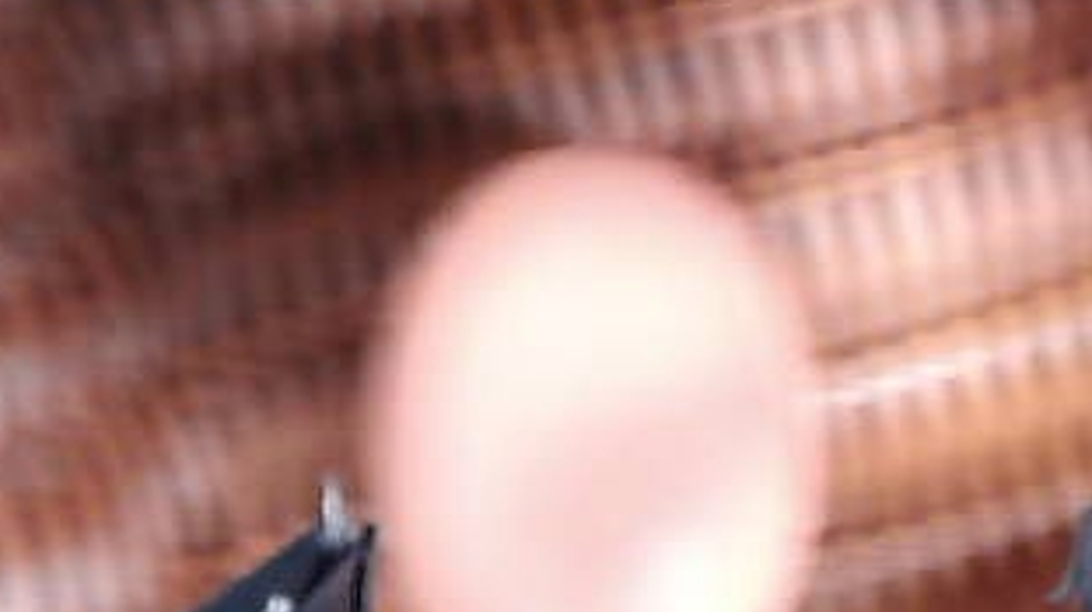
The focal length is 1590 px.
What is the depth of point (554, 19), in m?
0.183
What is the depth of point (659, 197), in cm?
15.5
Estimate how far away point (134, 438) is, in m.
0.177
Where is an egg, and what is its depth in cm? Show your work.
Position in the image: (589, 396)
Endpoints: (370, 469), (820, 433)
Apparent size = √((820 − 370)² + (469 − 433)²) = 451 px
Real size ≈ 4.4 cm
Distance = focal length × real size / apparent size = 1590 × 4.4 / 451 = 15.5 cm
